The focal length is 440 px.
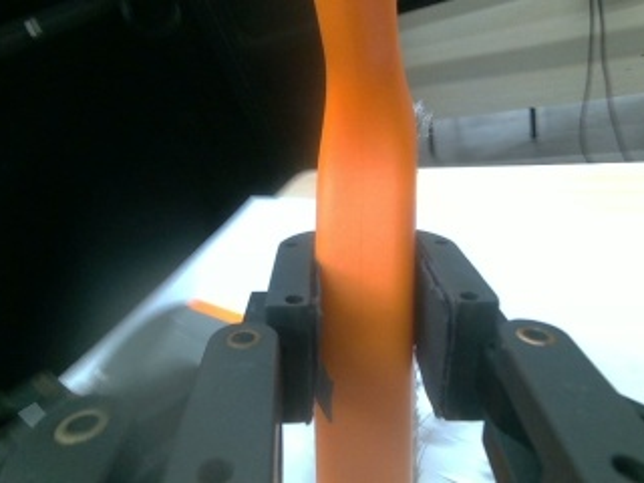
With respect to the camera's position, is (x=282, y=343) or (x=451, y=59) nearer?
(x=282, y=343)

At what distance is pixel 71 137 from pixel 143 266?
1.096 ft

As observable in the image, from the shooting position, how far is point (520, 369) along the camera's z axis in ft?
0.199

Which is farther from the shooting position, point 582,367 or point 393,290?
point 393,290

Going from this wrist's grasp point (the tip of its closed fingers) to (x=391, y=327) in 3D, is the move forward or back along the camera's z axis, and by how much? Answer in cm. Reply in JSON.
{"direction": "back", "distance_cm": 2.5}

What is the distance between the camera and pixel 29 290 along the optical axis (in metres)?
0.892

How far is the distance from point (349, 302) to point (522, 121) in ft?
6.369

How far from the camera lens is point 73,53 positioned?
94.5 cm

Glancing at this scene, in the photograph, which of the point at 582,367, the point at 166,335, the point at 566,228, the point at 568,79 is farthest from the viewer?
the point at 568,79

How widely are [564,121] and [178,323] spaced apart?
170.0 cm

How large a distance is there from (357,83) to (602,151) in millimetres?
1548

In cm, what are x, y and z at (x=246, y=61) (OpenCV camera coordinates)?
(-21.2, -50.7, 122.8)

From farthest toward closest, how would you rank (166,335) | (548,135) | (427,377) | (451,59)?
(548,135) → (451,59) → (166,335) → (427,377)

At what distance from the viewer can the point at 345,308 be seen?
89 mm

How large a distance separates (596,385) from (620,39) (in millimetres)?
1431

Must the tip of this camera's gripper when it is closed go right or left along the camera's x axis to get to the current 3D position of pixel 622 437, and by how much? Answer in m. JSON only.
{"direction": "right", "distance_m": 0.024}

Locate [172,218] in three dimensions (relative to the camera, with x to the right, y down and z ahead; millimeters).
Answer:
(-391, -60, 1141)

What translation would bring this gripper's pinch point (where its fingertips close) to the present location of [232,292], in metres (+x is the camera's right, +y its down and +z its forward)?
(-0.102, 0.047, 0.345)

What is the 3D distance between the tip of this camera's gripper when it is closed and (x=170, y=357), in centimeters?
34.9

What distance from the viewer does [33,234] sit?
2.939 ft

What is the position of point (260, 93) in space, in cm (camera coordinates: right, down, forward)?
(-17.9, -43.2, 127.4)

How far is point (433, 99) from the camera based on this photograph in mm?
1517

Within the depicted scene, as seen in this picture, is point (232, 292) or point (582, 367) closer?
point (582, 367)

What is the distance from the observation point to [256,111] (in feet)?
4.309

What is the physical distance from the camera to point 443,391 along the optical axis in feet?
0.258

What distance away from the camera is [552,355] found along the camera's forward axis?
0.064 metres

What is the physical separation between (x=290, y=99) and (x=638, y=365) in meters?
1.137
